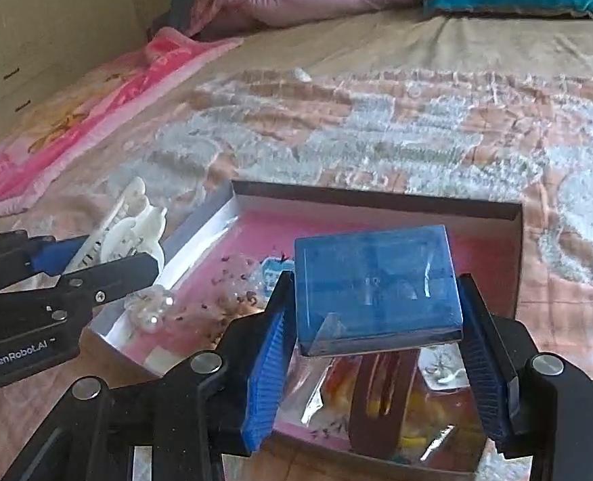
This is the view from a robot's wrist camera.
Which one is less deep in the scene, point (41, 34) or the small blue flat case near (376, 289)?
The small blue flat case near (376, 289).
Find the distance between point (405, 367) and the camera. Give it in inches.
8.8 in.
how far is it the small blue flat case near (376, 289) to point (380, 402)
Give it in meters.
0.142 m.
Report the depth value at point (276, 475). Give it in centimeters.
23.2 cm.
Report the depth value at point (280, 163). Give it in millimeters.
519 mm.
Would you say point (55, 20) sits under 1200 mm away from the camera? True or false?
False.
